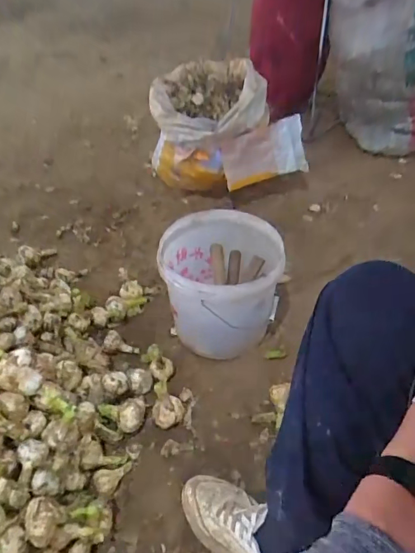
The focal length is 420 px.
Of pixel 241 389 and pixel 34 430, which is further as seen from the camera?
pixel 241 389

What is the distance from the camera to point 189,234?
0.905 meters

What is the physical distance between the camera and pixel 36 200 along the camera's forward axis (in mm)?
1302

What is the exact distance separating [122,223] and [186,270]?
1.075ft

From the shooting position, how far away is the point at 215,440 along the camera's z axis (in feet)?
2.535

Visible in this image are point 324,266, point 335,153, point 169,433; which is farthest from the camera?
point 335,153

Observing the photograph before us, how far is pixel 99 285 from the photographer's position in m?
1.061

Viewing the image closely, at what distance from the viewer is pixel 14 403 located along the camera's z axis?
0.686 meters

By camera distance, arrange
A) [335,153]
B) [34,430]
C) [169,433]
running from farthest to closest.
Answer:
[335,153], [169,433], [34,430]

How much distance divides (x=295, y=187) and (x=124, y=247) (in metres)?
0.516

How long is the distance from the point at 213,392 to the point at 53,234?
2.147 ft

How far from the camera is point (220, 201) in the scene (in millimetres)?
1299

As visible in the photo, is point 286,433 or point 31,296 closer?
point 286,433

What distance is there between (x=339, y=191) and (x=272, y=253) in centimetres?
52.2

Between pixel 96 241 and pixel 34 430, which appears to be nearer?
pixel 34 430

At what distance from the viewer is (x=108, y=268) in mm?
1084

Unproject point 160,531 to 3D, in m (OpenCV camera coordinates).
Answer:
(-0.072, 0.394, 0.655)

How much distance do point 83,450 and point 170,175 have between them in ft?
2.654

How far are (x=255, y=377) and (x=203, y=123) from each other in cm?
60.8

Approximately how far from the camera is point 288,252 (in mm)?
1066

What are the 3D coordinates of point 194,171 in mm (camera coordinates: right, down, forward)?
(-36, -298, 1207)

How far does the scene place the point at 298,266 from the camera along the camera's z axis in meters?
1.050

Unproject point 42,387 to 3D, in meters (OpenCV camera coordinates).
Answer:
(-0.285, 0.192, 0.731)
